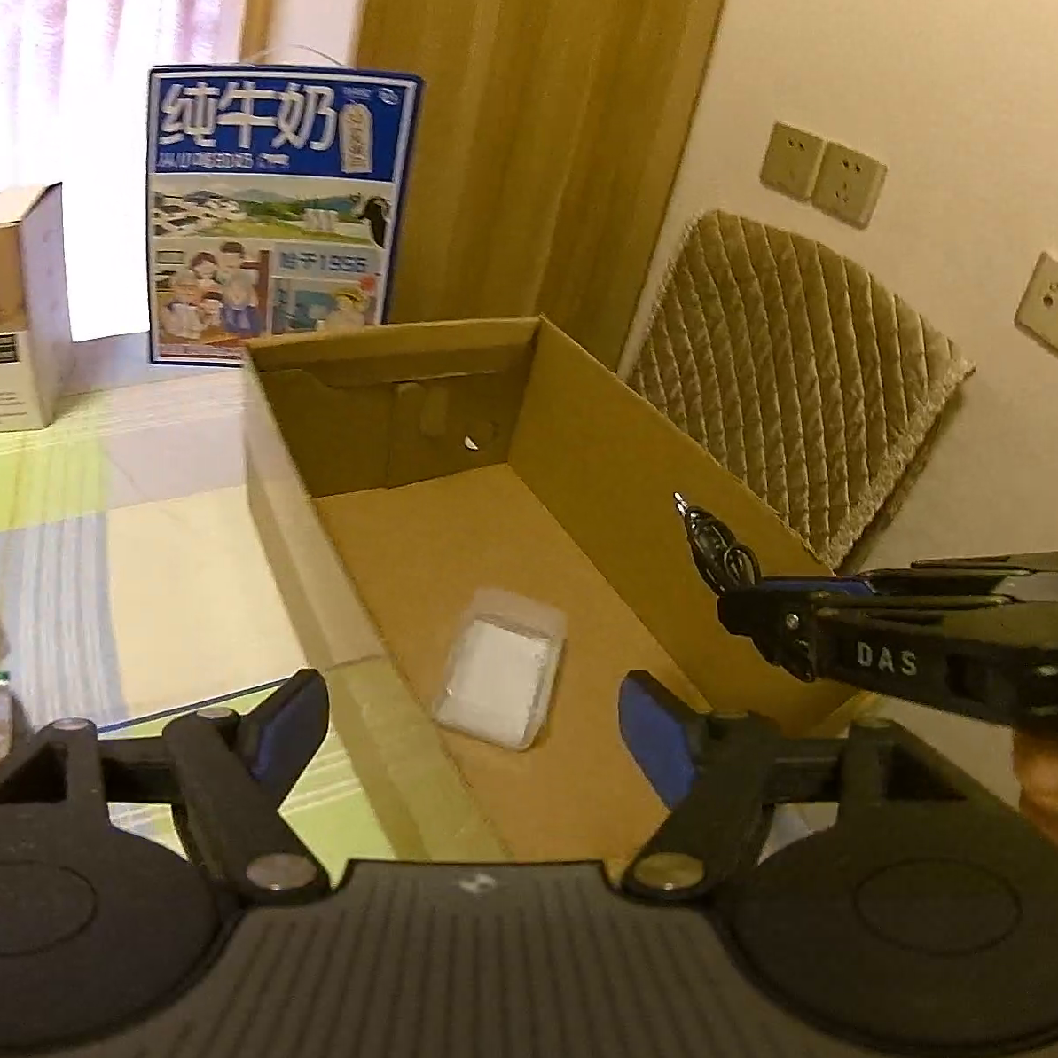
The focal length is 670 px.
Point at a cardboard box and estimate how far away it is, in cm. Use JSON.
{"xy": [605, 455], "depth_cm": 41.7}
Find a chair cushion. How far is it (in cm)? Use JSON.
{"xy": [791, 375], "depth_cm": 65.7}
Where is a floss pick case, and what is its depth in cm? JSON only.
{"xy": [503, 668], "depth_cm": 35.5}
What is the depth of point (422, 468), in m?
0.464
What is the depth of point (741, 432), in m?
0.718
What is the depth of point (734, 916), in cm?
5.2
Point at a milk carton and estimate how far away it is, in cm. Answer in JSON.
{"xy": [281, 224], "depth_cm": 46.9}
